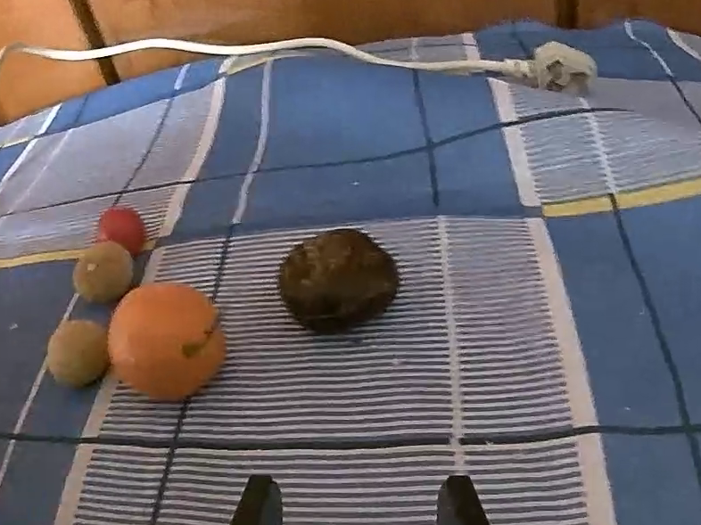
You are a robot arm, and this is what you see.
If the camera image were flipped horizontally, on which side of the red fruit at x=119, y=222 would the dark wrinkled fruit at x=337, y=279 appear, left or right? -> left
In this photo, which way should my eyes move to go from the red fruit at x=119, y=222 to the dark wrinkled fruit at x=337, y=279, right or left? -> right
